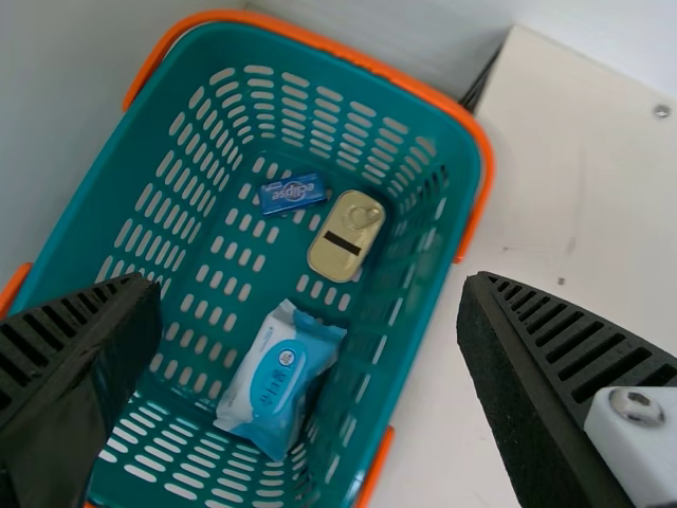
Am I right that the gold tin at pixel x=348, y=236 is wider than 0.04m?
Yes.
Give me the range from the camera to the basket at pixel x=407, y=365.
0.280m.
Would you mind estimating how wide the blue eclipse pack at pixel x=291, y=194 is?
0.038m.
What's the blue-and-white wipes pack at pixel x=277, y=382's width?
0.072m.
